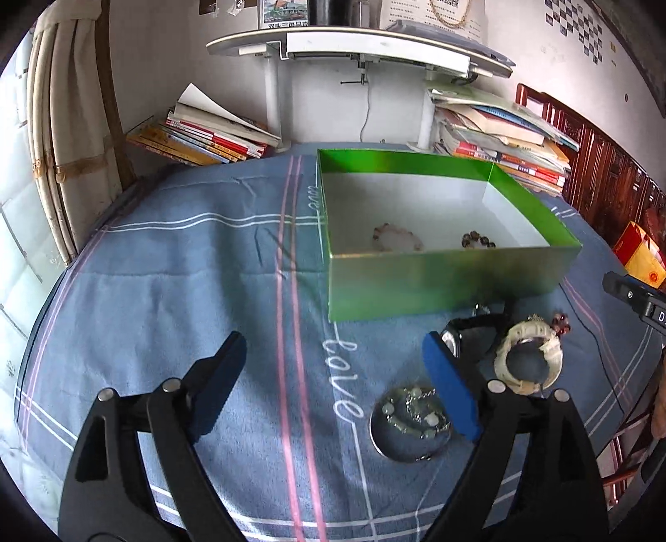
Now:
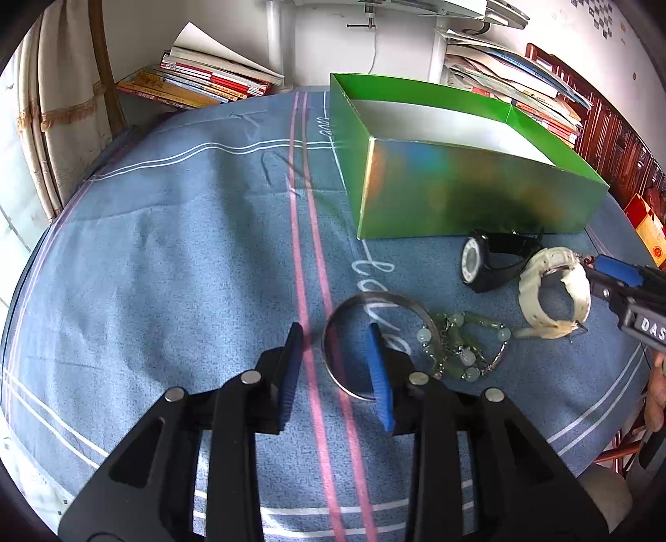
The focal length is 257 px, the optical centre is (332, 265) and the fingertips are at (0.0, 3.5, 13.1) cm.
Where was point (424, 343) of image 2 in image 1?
[388, 415]
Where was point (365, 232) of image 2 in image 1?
[335, 316]
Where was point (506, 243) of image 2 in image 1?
[475, 322]
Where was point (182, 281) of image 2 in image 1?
[190, 349]
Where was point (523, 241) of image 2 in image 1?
[494, 318]
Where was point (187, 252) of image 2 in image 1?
[193, 324]
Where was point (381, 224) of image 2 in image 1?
[350, 310]
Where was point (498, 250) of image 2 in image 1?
[468, 326]
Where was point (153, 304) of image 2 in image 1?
[166, 364]
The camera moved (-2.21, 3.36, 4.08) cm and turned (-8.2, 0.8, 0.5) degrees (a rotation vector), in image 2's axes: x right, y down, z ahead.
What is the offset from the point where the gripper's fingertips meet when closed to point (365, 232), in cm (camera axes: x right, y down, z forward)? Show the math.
Match in image 1: (335, 316)
Lens distortion: small
With the camera's turn undone = (335, 316) rotated by (8.2, -0.8, -0.5) degrees = (332, 279)
Shift in y = 279 - 232 = 47 px
Pixels from centre = 279 - 265 = 14 px
Depth = (focal length * move down - pixels from centre * move ahead) / shift = (257 * 3.36 - 14 * 4.08) / 47 = (863.52 - 57.12) / 47 = 806.4 / 47 = 17.2 cm
Right of the camera = (x - centre x) * depth / focal length = (365 - 332) * 17.2 / 257 = 2.2 cm
Down from the camera = (y - centre y) * depth / focal length = (232 - 265) * 17.2 / 257 = -2.2 cm
From the fingertips = (right, down, depth) - fingertips = (2.2, -2.2, 17.2) - (0.0, 3.5, 13.1) = (2.2, -5.7, 4.1) cm
Would closing now pinch that exact spot? no
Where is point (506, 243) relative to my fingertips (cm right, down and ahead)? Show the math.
Match in image 1: (475, 322)
Lens distortion: too large to triangulate
Estimated depth ≈ 14.1 cm
Right of the camera ≈ 11.5 cm
Down from the camera ≈ -1.4 cm
From the fingertips = (right, down, depth) - fingertips = (11.5, -1.4, 14.1) - (0.0, 3.5, 13.1) = (11.5, -4.9, 1.0) cm
Would closing now pinch that exact spot? no
